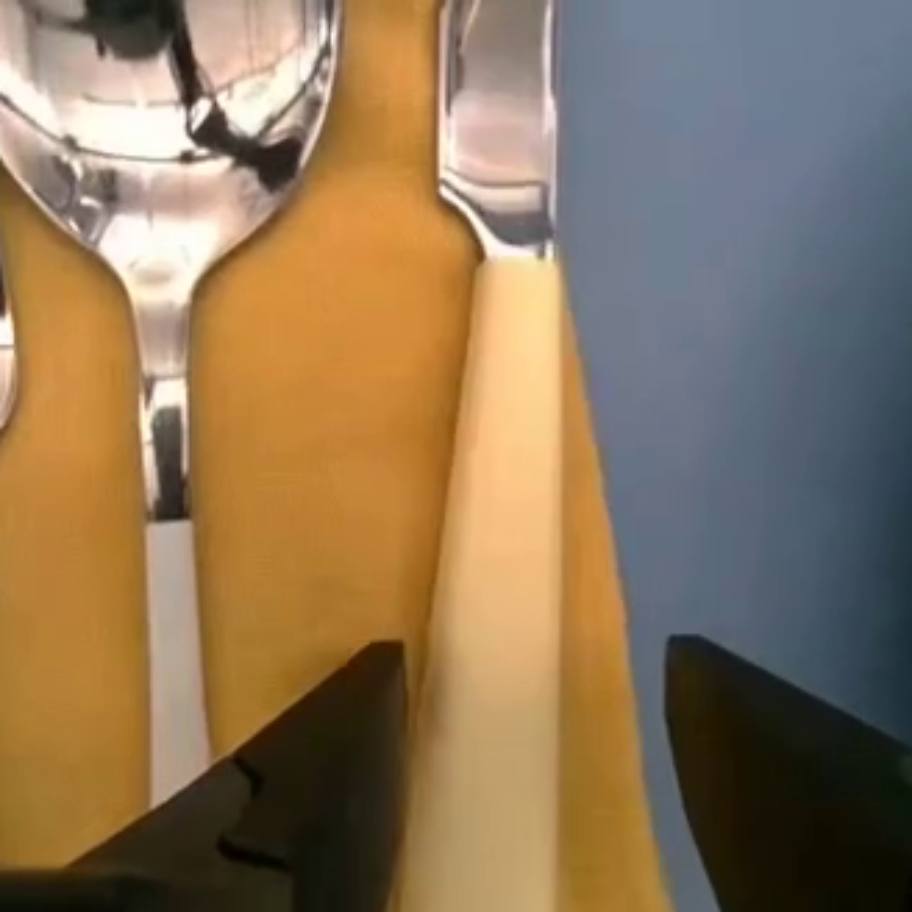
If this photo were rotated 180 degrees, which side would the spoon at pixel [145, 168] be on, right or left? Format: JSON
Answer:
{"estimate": "right"}
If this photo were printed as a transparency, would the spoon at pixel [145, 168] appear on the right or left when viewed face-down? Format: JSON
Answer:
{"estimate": "right"}
